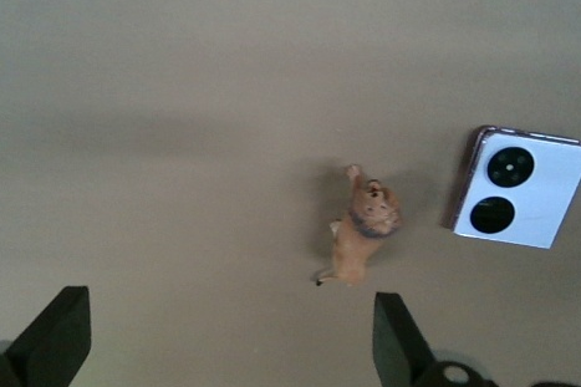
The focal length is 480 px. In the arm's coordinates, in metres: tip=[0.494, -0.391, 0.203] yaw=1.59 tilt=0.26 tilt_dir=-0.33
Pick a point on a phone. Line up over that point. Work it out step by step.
Phone: pixel (523, 174)
Spot straight below the gripper: (273, 131)
Gap right in the picture ≈ 0.177 m
Gap up in the picture ≈ -0.025 m
Picture right, in the arm's axes = (cos(yaw), sin(yaw)) = (cos(1.59), sin(1.59)) = (-0.019, 1.000)
Picture up, in the arm's axes = (-sin(yaw), cos(yaw)) = (-1.000, -0.019)
Move = gap right × picture right + gap up × picture up = 0.177 × (-0.019, 1.000) + (-0.025) × (-1.000, -0.019) = (0.022, 0.177) m
New position = tip + move = (0.494, -0.391) + (0.022, 0.177) = (0.516, -0.214) m
Distance to move = √(0.022² + 0.177²) = 0.178 m
Lined up before moving (within 0.02 m)? 0.178 ≥ 0.02, so no
